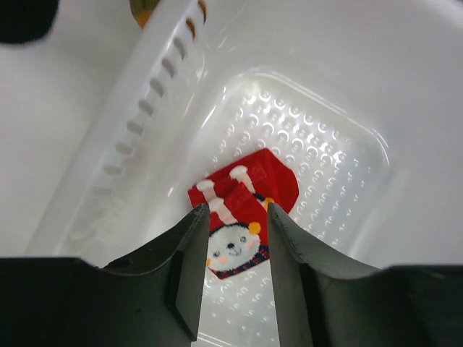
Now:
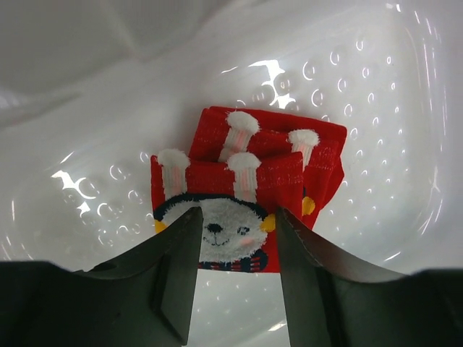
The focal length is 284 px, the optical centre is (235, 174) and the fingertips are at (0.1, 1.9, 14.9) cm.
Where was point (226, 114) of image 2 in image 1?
[196, 186]
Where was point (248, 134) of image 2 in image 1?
[211, 188]
